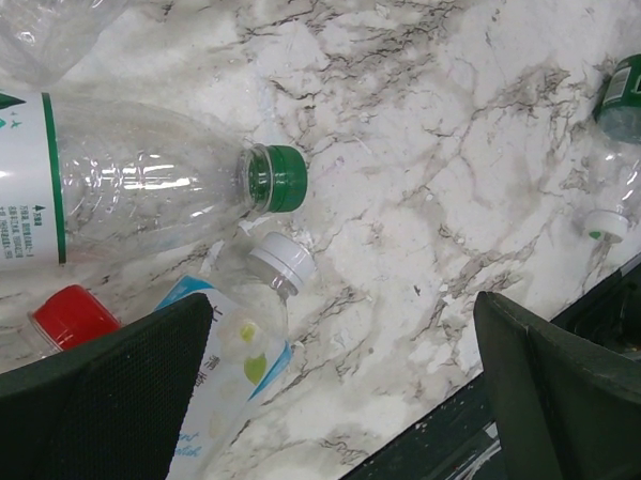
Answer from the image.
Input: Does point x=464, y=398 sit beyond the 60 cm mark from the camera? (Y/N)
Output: N.
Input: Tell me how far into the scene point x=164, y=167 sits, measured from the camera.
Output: ~19.2 cm.
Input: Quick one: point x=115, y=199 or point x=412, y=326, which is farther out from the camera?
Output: Point x=412, y=326.
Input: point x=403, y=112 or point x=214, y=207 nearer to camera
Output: Point x=214, y=207.
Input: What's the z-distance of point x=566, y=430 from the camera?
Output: ~8.3 cm.
